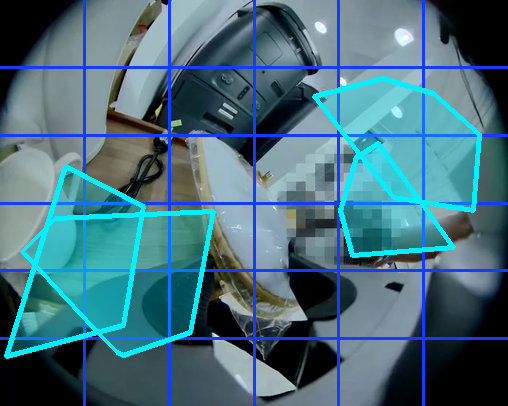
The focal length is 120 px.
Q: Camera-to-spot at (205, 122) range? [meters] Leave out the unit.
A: 0.575
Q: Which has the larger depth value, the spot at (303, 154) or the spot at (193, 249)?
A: spot at (303, 154)
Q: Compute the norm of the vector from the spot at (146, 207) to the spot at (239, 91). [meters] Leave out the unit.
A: 0.687
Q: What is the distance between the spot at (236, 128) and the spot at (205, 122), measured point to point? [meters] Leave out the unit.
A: 0.193
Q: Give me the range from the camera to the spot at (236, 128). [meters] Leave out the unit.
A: 0.686
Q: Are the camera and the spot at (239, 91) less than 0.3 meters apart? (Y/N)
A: N
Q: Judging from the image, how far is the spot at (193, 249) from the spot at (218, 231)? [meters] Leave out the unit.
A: 0.093
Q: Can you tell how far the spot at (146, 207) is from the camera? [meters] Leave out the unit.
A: 0.127
